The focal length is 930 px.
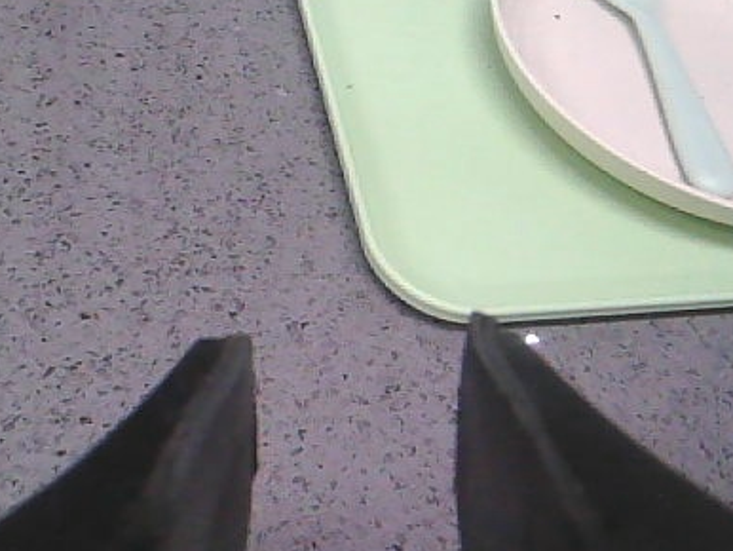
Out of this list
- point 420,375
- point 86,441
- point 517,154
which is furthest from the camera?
point 517,154

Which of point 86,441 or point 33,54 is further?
point 33,54

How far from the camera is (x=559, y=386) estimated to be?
0.102 meters

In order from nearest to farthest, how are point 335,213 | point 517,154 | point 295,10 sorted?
point 335,213 → point 517,154 → point 295,10

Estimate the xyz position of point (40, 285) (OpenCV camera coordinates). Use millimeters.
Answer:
(-100, 3, 287)

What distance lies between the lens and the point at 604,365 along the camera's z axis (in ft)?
1.044

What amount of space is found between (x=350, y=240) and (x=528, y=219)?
7.0cm

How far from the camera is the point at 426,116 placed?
0.367 m

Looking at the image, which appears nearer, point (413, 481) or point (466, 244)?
point (413, 481)

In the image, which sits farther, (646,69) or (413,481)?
(646,69)

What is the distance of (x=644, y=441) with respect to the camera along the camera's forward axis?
305 millimetres

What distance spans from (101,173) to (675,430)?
20.8 centimetres

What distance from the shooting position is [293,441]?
277 millimetres

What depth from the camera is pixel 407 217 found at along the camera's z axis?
334 mm

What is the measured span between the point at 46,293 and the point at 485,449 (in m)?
0.211

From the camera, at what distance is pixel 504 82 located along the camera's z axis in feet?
1.280

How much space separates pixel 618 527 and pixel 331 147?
0.932 feet

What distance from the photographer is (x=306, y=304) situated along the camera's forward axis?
30.5 centimetres

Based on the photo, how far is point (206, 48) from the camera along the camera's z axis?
36.5 cm

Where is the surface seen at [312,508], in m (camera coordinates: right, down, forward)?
(-0.015, 0.064, 0.267)

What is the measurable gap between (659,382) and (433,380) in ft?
0.260

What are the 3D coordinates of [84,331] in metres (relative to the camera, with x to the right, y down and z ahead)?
(-0.084, 0.017, 0.282)

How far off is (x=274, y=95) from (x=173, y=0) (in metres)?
0.066
